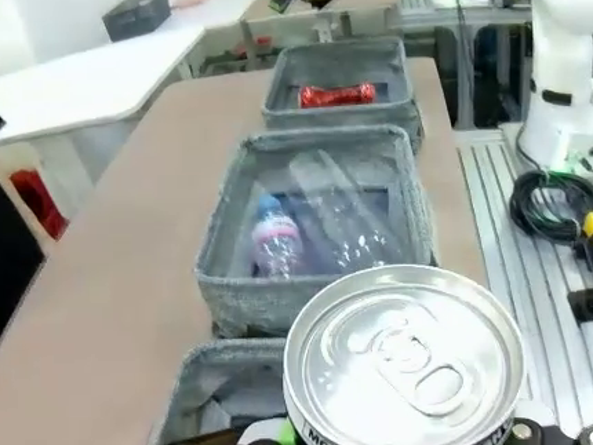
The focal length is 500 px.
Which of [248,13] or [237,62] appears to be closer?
[248,13]

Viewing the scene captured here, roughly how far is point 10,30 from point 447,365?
2106mm

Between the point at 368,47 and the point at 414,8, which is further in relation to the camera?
the point at 414,8

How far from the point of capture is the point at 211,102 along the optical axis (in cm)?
98.2

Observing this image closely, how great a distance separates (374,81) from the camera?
90.9 cm

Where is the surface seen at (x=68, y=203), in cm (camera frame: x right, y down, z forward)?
(-106.4, -9.9, 217.1)

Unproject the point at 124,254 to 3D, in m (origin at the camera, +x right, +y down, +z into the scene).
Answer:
(-0.235, 0.042, 0.657)

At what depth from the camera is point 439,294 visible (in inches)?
4.51

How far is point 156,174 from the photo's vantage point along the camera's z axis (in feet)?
2.64

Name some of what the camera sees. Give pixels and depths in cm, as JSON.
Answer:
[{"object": "dark can", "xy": [404, 386], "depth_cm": 9.7}]

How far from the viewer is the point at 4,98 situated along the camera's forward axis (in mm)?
1387

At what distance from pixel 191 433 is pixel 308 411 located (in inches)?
14.10

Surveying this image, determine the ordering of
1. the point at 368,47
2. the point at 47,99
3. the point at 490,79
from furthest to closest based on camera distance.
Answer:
the point at 490,79
the point at 47,99
the point at 368,47

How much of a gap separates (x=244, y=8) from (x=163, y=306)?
163.9 cm

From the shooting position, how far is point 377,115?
67.5 centimetres

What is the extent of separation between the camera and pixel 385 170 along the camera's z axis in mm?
661

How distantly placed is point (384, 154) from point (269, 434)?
0.58 meters

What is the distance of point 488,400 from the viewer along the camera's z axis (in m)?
0.09
